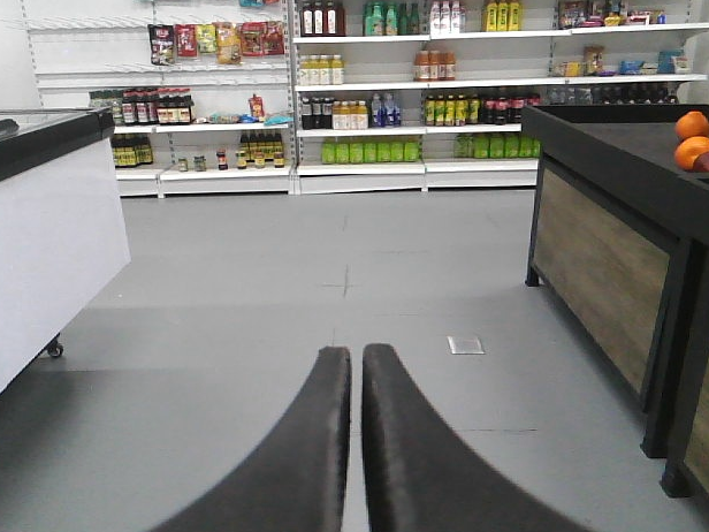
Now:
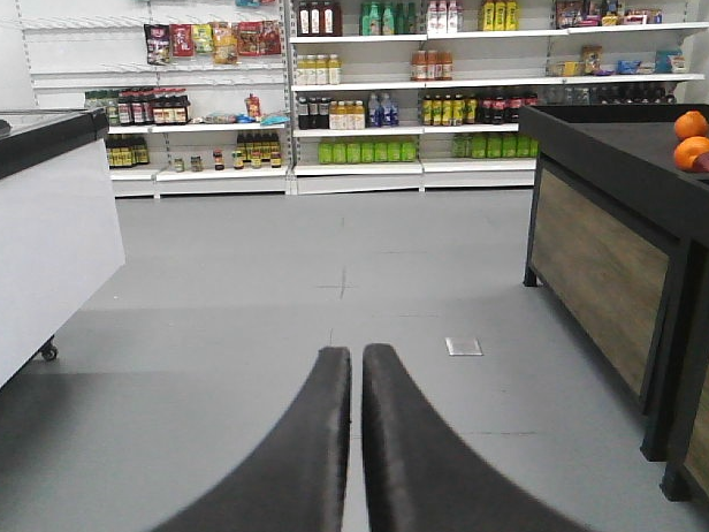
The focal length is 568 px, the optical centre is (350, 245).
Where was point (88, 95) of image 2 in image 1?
[92, 94]
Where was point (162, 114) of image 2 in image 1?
[166, 114]
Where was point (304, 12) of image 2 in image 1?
[307, 12]
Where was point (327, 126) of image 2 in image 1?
[330, 126]
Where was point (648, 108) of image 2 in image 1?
[650, 109]
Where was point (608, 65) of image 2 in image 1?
[610, 65]
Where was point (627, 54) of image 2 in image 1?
[630, 55]
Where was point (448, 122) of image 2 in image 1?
[451, 122]
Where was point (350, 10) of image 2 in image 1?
[353, 11]
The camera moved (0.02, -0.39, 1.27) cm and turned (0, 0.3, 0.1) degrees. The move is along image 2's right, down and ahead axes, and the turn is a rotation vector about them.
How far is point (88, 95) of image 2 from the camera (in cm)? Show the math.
Same point in image 1: (92, 94)
Lens distortion: small
Corrected for the turn = (92, 94) rotated by (0, -0.3, -0.1) degrees = (88, 94)
Shift in y = 94 - 95 = -1 px, too small to triangulate
Depth by eye ≈ 401.2 cm
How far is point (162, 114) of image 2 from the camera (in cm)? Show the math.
Same point in image 1: (166, 114)
Lens distortion: small
Corrected for the turn = (166, 114) rotated by (0, -0.3, -0.1) degrees = (162, 114)
Shift in x = 162 - 162 = 0 px, too small to triangulate
Depth by eye ≈ 386.3 cm
